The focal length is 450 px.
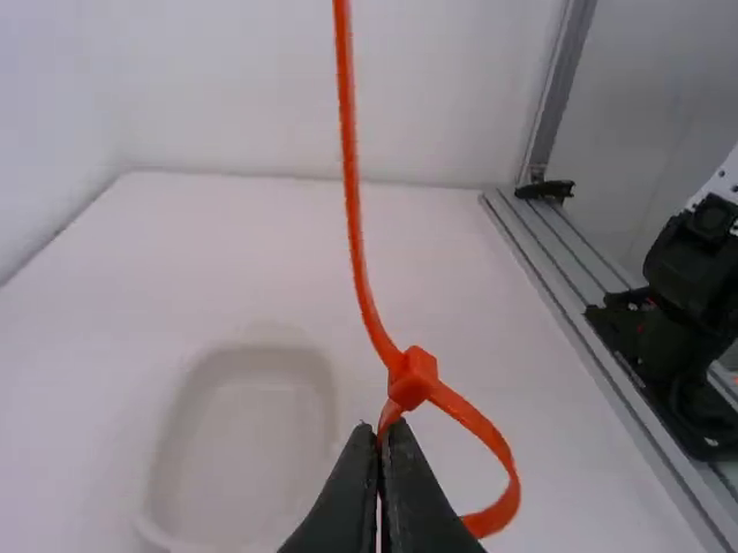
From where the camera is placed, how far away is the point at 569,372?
1.604 ft

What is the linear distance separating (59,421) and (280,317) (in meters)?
0.227

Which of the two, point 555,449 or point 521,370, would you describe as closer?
point 555,449

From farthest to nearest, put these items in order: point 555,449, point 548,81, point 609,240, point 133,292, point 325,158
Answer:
point 609,240
point 325,158
point 548,81
point 133,292
point 555,449

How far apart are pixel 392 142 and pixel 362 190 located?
0.358 feet

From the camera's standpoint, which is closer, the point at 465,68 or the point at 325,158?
the point at 465,68

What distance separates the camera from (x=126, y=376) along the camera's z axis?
42.8 centimetres

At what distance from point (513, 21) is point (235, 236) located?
58.6 cm

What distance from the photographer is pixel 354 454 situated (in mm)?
76

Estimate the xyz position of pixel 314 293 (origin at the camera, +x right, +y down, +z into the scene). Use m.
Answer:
(-0.082, 0.016, 0.570)

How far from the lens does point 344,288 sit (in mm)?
583

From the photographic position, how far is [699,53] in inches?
31.84

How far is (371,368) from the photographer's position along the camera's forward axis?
0.468m

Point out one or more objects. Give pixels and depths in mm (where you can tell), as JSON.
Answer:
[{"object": "shallow dish", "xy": [255, 349], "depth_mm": 426}, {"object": "cable tie", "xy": [356, 264]}]

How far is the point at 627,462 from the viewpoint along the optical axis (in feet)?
1.303

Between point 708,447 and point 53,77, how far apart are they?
2.971 feet

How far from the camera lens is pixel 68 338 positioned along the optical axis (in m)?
0.463

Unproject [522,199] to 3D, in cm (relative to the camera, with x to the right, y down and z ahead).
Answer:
(26.2, -14.7, 81.7)
